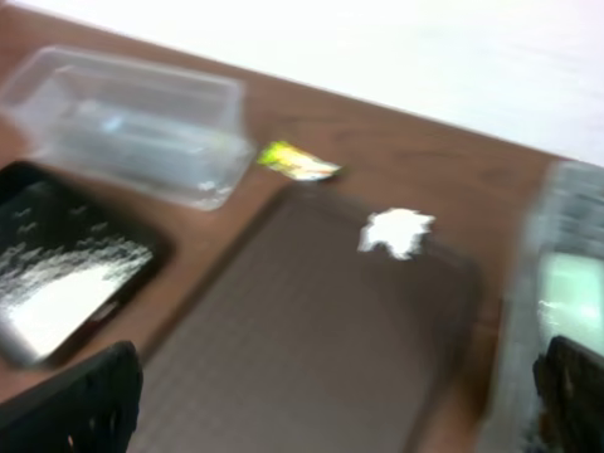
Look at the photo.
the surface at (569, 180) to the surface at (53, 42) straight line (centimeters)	94.1
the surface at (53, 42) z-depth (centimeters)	83.2
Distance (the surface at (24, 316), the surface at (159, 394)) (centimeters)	19.2
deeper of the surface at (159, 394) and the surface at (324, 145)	surface at (324, 145)
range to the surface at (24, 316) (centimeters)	49.0
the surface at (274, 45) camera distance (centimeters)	70.2
